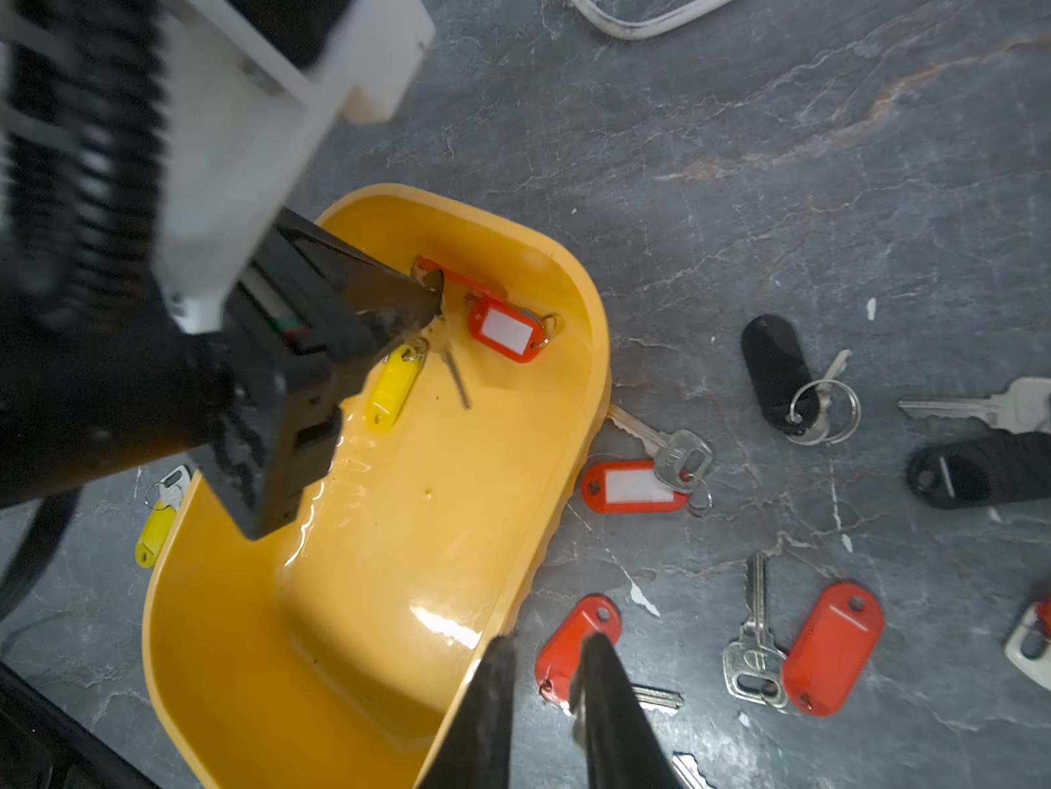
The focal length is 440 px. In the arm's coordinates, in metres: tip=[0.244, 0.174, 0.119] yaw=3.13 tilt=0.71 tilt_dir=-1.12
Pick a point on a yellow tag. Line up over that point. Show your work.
Yellow tag: at (395, 386)
Going straight down, the gripper lands at: (640, 554)
Error right in the picture ≈ -0.134 m
Error up in the picture ≈ 0.077 m
Picture right, in the arm's axes = (cos(yaw), sin(yaw)) = (cos(3.13), sin(3.13)) = (-1.000, 0.012)
Picture up, in the arm's axes = (-sin(yaw), cos(yaw)) = (-0.012, -1.000)
Move = error right × picture right + error up × picture up = -0.134 × (-1.000, 0.012) + 0.077 × (-0.012, -1.000) = (0.133, -0.079) m
Target = tip + move = (0.244, 0.174) + (0.133, -0.079) = (0.377, 0.095) m
Distance to move = √(0.133² + (-0.079)²) = 0.155 m
Lined up before the move (within 0.02 m)? 0.155 ≥ 0.02, so no
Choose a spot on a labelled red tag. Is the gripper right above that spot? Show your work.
Labelled red tag: at (508, 327)
Going straight down, the gripper lands at: (640, 554)
Error right in the picture ≈ -0.064 m
Error up in the picture ≈ 0.102 m
Picture right, in the arm's axes = (cos(yaw), sin(yaw)) = (cos(3.13), sin(3.13)) = (-1.000, 0.012)
Picture up, in the arm's axes = (-sin(yaw), cos(yaw)) = (-0.012, -1.000)
Move = error right × picture right + error up × picture up = -0.064 × (-1.000, 0.012) + 0.102 × (-0.012, -1.000) = (0.063, -0.103) m
Target = tip + move = (0.244, 0.174) + (0.063, -0.103) = (0.307, 0.071) m
Distance to move = √(0.063² + (-0.103)²) = 0.121 m
Lined up (within 0.02 m)? 0.121 ≥ 0.02, so no
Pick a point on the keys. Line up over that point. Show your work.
Keys: at (462, 390)
Going straight down, the gripper lands at: (640, 554)
Error right in the picture ≈ -0.094 m
Error up in the picture ≈ 0.074 m
Picture right, in the arm's axes = (cos(yaw), sin(yaw)) = (cos(3.13), sin(3.13)) = (-1.000, 0.012)
Picture up, in the arm's axes = (-sin(yaw), cos(yaw)) = (-0.012, -1.000)
Move = error right × picture right + error up × picture up = -0.094 × (-1.000, 0.012) + 0.074 × (-0.012, -1.000) = (0.093, -0.075) m
Target = tip + move = (0.244, 0.174) + (0.093, -0.075) = (0.337, 0.099) m
Distance to move = √(0.093² + (-0.075)²) = 0.119 m
Lined up before the move (within 0.02 m)? 0.119 ≥ 0.02, so no
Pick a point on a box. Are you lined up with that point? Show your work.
Box: at (353, 615)
Going straight down, the gripper lands at: (640, 554)
Error right in the picture ≈ -0.157 m
Error up in the picture ≈ -0.040 m
Picture right, in the arm's axes = (cos(yaw), sin(yaw)) = (cos(3.13), sin(3.13)) = (-1.000, 0.012)
Picture up, in the arm's axes = (-sin(yaw), cos(yaw)) = (-0.012, -1.000)
Move = error right × picture right + error up × picture up = -0.157 × (-1.000, 0.012) + (-0.040) × (-0.012, -1.000) = (0.157, 0.038) m
Target = tip + move = (0.244, 0.174) + (0.157, 0.038) = (0.401, 0.212) m
Distance to move = √(0.157² + 0.038²) = 0.162 m
Lined up (within 0.02 m)? 0.162 ≥ 0.02, so no
